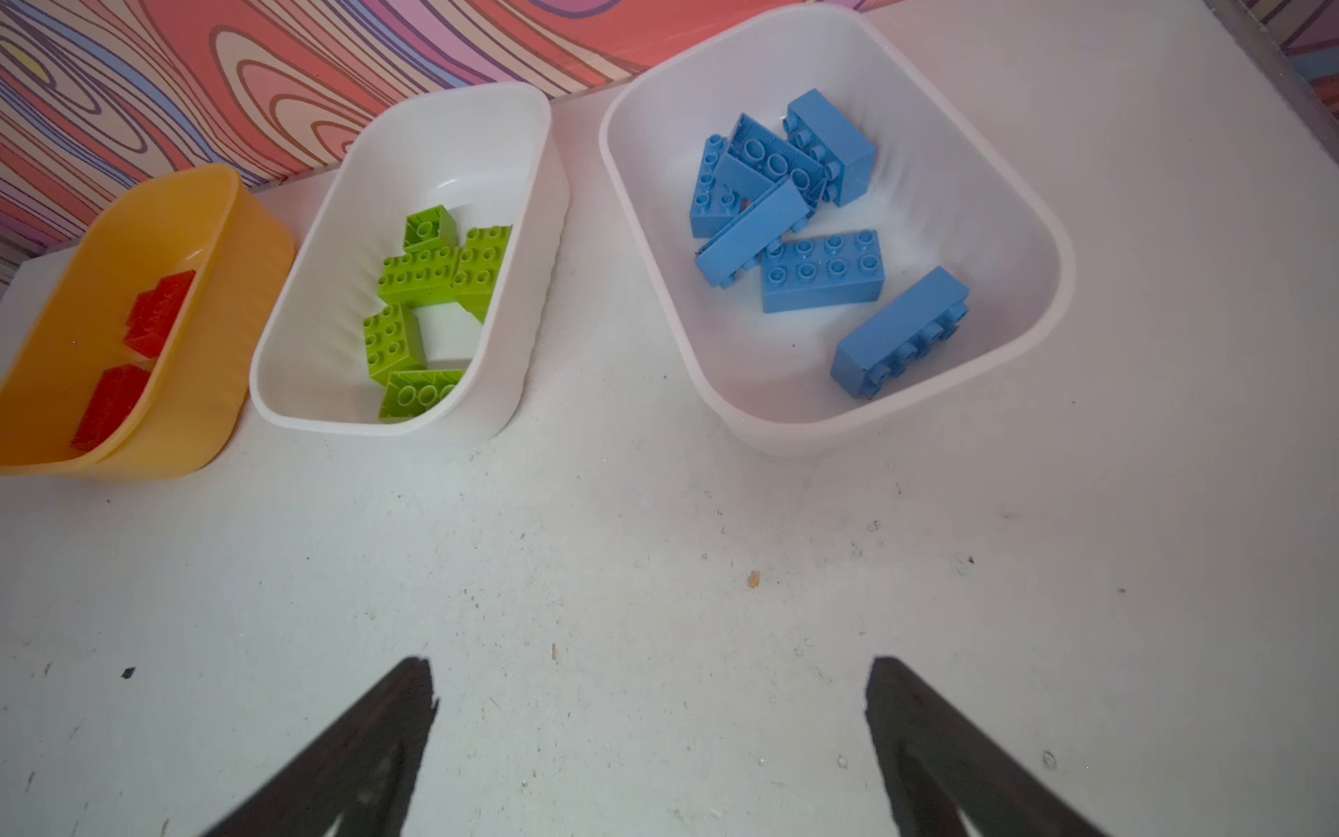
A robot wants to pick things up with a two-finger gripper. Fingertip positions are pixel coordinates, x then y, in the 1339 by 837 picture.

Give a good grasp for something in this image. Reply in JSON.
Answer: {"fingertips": [[369, 481], [388, 413]]}

